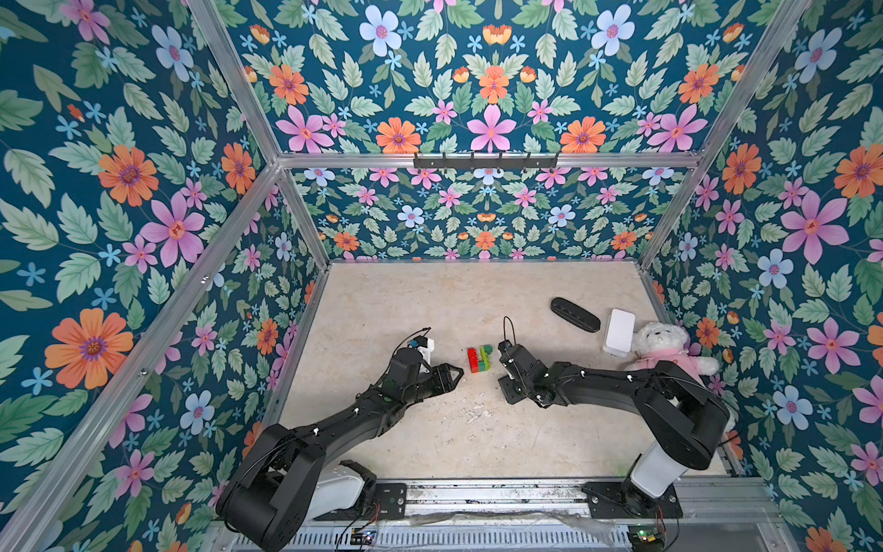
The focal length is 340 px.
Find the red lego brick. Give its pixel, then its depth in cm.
(473, 358), 95.5 cm
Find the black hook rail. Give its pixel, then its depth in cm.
(444, 163), 93.7 cm
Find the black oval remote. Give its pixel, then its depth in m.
(567, 311), 1.045 m
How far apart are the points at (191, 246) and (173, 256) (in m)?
0.05
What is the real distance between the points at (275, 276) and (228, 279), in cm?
19.3
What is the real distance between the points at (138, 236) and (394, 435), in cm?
65.9
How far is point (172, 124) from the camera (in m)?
0.64
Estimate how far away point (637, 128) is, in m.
0.90
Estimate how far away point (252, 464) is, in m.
0.44
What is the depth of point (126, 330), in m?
0.56
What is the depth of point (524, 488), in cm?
77.6
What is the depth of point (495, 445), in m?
0.84
